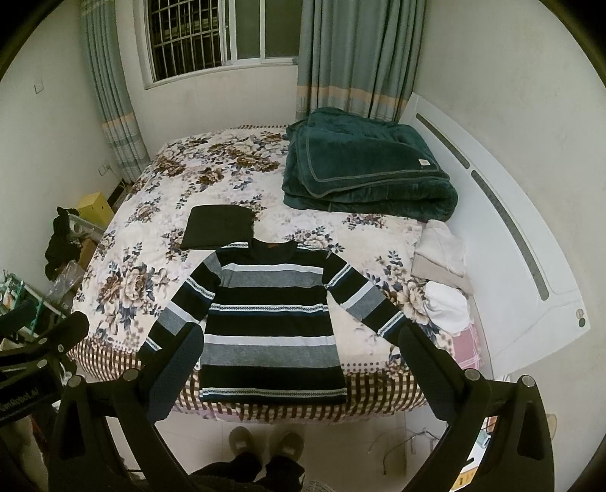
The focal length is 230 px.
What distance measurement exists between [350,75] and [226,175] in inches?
46.43

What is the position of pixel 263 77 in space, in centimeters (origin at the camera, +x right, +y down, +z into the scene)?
(-29.9, -139.0, 138.2)

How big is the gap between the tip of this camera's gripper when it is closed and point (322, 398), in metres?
0.62

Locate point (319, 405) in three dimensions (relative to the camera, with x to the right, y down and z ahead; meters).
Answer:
(0.054, 0.451, 0.600)

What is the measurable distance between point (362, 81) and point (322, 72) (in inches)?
12.22

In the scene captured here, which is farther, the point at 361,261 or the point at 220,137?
the point at 220,137

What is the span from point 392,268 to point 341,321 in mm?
325

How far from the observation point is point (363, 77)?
1306 mm

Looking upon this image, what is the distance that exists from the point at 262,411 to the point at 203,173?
123.0 centimetres

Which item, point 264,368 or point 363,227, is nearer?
point 264,368

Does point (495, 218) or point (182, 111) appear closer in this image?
point (495, 218)

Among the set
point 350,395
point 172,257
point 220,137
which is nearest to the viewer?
point 350,395

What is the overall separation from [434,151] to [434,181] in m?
0.43

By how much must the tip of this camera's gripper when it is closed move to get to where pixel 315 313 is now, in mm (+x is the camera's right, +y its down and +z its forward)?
(44, 154, 637)

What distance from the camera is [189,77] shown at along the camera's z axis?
1300 mm

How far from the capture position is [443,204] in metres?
0.95

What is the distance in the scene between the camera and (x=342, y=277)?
84.9cm

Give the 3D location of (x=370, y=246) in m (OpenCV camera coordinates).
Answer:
(0.289, -0.044, 0.955)

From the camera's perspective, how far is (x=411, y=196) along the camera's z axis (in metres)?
0.94

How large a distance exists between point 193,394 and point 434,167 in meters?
1.33

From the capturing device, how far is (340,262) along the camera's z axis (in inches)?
34.87

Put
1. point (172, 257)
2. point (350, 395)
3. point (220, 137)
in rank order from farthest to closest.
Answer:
point (220, 137), point (172, 257), point (350, 395)

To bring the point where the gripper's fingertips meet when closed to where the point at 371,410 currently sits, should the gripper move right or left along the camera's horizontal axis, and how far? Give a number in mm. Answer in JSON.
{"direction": "right", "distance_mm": 218}

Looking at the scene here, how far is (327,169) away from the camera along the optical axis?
0.93 meters

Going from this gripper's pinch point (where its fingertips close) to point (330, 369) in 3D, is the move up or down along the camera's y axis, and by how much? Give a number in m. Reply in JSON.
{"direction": "down", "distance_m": 0.312}

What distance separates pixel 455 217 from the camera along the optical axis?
0.98m

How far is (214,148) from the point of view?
4.474 feet
